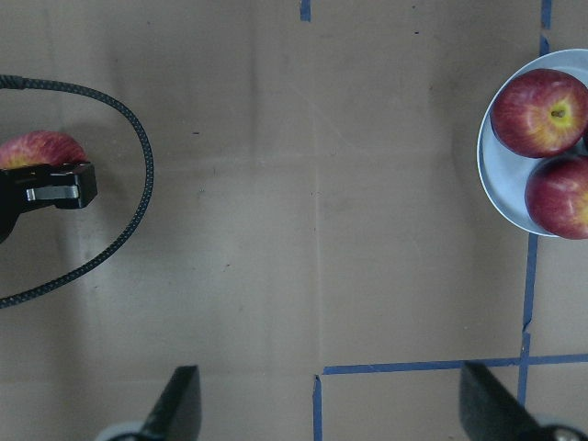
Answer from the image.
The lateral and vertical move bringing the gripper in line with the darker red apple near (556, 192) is 22.6 cm to the right and 6.0 cm up.
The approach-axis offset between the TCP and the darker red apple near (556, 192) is 24.2 cm.
